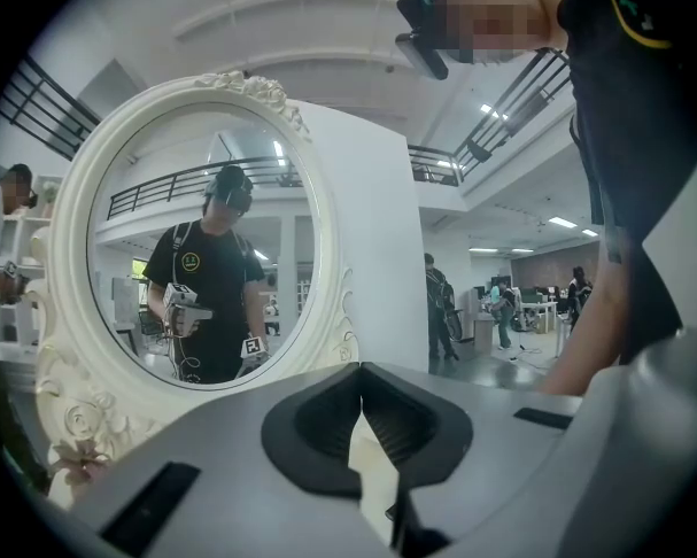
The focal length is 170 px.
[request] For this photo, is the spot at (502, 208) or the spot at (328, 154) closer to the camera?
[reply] spot at (328, 154)
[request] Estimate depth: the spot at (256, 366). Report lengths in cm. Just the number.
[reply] 30.2
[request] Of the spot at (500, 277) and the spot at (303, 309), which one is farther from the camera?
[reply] spot at (500, 277)
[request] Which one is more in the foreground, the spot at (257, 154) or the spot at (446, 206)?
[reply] spot at (257, 154)
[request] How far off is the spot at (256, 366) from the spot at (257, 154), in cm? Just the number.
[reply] 48.2
